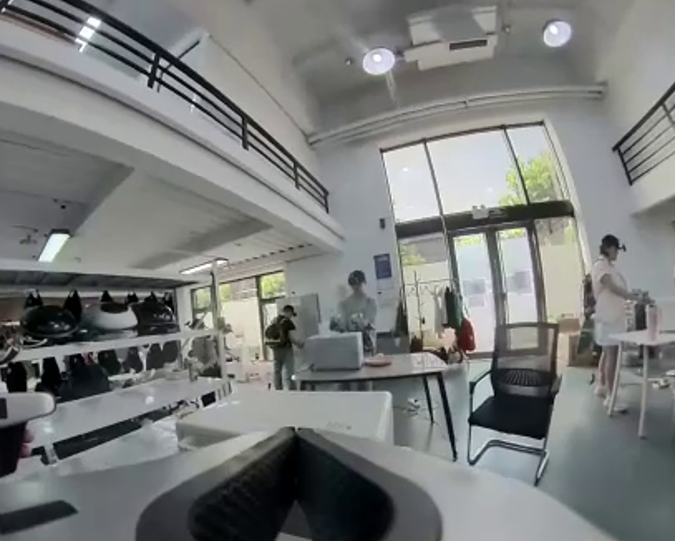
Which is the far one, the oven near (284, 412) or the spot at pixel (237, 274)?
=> The spot at pixel (237, 274), it's more distant.
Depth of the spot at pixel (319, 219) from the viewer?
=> Estimated at 13.3 feet.
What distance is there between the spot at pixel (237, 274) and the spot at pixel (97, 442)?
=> My estimate is 16.5 feet.
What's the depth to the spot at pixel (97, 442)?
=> Roughly 3.7 feet.
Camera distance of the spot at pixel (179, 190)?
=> Approximately 8.0 feet.
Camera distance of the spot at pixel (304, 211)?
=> Looks like 11.9 feet.
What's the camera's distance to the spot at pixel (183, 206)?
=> 9.2 feet or so.
